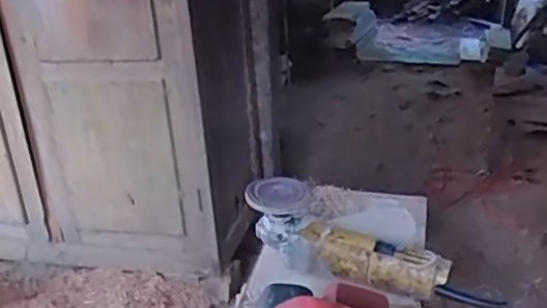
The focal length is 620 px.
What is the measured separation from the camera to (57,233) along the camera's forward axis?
1833mm

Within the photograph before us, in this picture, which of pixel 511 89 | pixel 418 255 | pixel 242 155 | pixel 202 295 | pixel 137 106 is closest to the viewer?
pixel 418 255

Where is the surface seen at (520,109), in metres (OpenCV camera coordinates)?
(1.063, -0.192, 2.680)

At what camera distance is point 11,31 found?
66.54 inches

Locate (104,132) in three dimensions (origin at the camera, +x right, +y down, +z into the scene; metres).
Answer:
(-0.420, -0.054, 1.538)

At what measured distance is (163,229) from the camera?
168.7 cm

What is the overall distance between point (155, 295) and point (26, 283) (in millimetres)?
501

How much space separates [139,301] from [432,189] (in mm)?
1447

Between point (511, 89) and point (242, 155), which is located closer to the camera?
point (242, 155)

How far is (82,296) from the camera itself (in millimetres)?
1752

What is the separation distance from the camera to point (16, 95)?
66.48 inches

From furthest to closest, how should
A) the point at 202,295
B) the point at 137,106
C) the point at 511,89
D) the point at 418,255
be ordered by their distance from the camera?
the point at 511,89
the point at 202,295
the point at 137,106
the point at 418,255

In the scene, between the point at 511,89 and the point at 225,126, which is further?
the point at 511,89

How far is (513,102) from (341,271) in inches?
82.41

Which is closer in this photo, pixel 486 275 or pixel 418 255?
pixel 418 255

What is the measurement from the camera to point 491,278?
1963 millimetres

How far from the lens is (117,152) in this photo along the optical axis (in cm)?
157.6

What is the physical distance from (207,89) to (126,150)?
0.261 m

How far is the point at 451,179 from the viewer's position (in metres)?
2.717

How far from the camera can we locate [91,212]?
1708 millimetres

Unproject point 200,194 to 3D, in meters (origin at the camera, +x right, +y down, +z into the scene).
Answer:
(-0.194, 0.108, 1.651)

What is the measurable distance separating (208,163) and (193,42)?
1.029 feet

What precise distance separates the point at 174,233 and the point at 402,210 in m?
0.799
